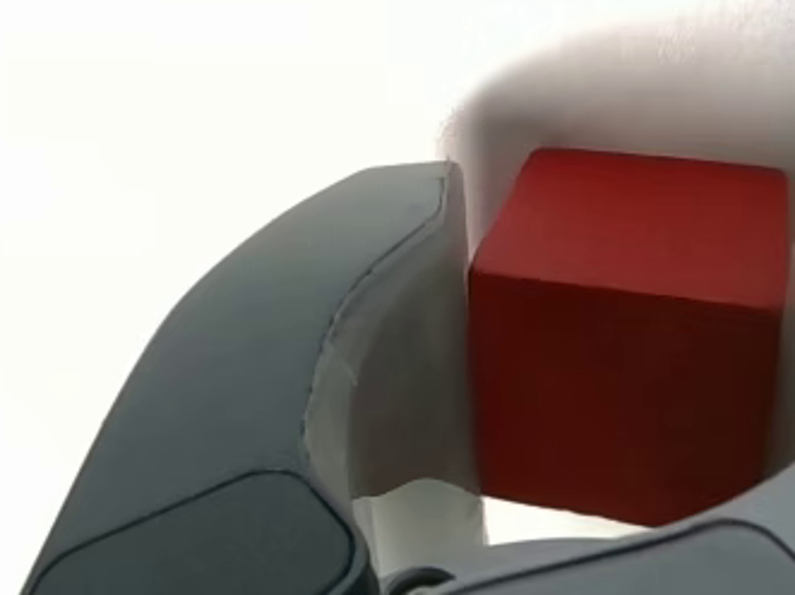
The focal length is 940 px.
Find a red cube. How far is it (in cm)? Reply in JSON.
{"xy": [625, 274], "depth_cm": 11.6}
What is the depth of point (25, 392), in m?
0.226
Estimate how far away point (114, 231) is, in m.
0.190
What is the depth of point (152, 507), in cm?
7.5
